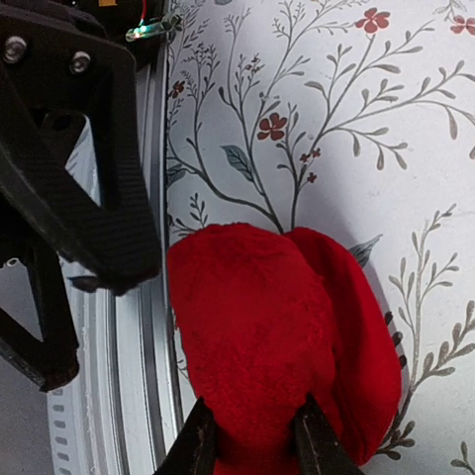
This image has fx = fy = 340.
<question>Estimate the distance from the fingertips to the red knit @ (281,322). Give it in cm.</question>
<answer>3.4 centimeters</answer>
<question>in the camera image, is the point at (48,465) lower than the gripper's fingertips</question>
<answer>yes</answer>
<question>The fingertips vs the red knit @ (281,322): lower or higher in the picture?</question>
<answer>lower</answer>
